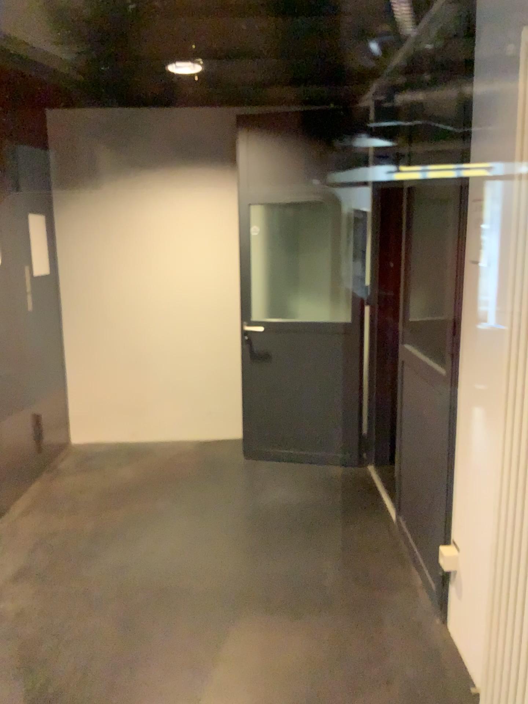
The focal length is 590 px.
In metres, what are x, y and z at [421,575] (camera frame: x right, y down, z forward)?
(0.73, 1.06, 2.72)

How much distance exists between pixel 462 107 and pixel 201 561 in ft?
7.77

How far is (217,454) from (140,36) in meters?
2.85

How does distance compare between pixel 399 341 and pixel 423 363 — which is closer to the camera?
pixel 423 363

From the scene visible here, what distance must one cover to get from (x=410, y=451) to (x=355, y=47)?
2066 millimetres

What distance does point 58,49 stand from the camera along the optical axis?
9.80 ft

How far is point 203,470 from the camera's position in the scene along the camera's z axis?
4.17 meters

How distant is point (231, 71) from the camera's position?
3408mm

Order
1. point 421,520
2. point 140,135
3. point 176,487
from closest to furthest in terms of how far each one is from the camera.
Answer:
1. point 421,520
2. point 176,487
3. point 140,135

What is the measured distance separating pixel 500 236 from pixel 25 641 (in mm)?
2374

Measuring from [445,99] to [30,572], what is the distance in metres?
2.87

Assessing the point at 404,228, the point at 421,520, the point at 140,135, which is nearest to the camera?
the point at 421,520

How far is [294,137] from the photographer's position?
410 centimetres

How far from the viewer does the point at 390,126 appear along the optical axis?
3129mm

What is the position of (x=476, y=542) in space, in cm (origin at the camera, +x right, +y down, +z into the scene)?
(72, 67, 200)

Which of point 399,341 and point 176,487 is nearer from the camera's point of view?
point 399,341

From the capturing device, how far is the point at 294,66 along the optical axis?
10.9ft

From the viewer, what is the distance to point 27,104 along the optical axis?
12.4 ft

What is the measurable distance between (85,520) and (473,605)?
230cm

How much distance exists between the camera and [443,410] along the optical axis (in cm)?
239

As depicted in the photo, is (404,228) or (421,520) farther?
(404,228)

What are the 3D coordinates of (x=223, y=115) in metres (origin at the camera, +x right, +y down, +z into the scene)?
(-0.30, -1.70, 4.40)

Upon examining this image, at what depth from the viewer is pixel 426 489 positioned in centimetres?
263
